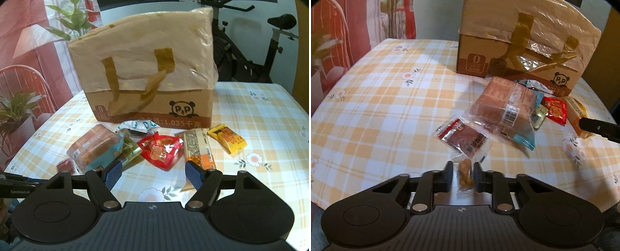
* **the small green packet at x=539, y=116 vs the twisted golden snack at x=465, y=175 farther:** The small green packet
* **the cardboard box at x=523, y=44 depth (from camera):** 214 mm
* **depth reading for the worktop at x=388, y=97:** 230 mm
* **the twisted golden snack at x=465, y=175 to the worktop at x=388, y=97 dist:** 192 mm
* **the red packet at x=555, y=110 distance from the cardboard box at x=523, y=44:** 142 mm
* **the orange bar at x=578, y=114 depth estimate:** 227 mm
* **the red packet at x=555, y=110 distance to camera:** 244 mm
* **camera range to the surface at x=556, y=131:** 228 mm
